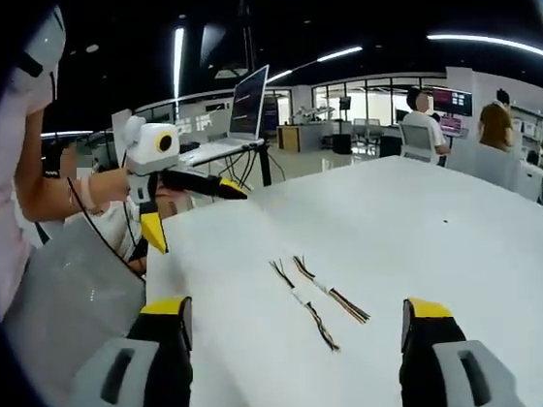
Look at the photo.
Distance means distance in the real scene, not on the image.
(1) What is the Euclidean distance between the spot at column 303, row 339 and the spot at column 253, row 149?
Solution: I get 54.7 cm.
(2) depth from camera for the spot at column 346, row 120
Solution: Maybe 487.8 cm.
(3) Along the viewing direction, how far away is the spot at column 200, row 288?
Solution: Estimated at 28.9 cm.
